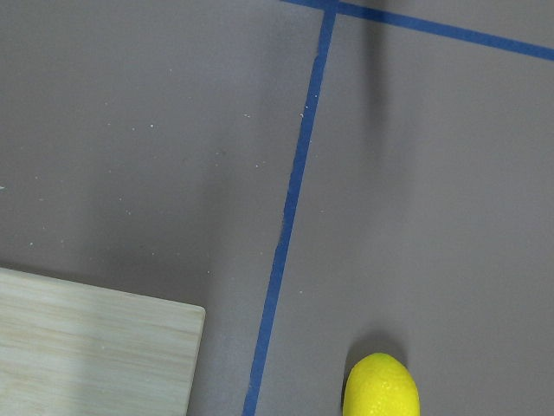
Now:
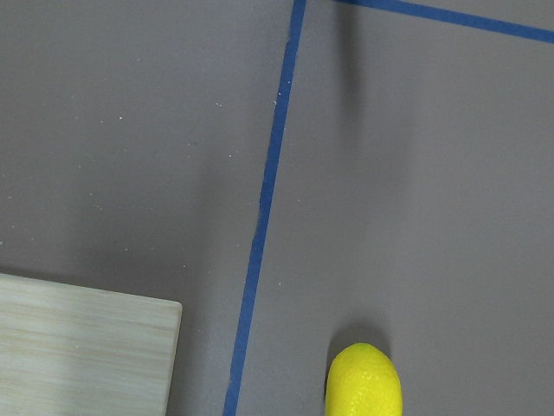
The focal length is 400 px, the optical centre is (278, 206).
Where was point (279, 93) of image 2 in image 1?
[306, 106]
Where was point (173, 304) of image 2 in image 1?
[196, 309]
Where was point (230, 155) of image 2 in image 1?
[257, 165]
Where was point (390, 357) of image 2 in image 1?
[407, 368]
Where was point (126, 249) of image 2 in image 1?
[153, 253]
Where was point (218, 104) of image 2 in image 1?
[246, 115]
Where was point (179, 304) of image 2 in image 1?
[202, 309]
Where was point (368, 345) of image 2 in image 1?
[387, 355]
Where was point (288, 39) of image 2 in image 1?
[317, 54]
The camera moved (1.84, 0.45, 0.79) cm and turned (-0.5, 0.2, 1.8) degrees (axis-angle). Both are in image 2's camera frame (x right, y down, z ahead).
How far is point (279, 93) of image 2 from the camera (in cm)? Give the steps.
In image 1: (306, 106)
Lens distortion: small
With the camera's turn undone = (306, 106) rotated by (0.5, -0.2, -1.8) degrees = (301, 101)
Shift in x = 301 - 279 = 22 px
Pixels from centre = 301 - 278 = 23 px
Depth = (focal length * move right - pixels from centre * move ahead) / shift = (400 * 1.84 - 23 * 0.79) / 22 = (736 - 18.17) / 22 = 717.83 / 22 = 32.6 cm
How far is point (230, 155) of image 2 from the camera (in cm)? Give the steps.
In image 1: (257, 165)
Lens distortion: small
With the camera's turn undone = (257, 165) rotated by (0.5, -0.2, -1.8) degrees = (254, 162)
Shift in x = 254 - 230 = 24 px
Pixels from centre = 254 - 278 = -24 px
Depth = (focal length * move right - pixels from centre * move ahead) / shift = (400 * 1.84 - (-24) * 0.79) / 24 = (736 - (-18.96)) / 24 = 754.96 / 24 = 31.5 cm
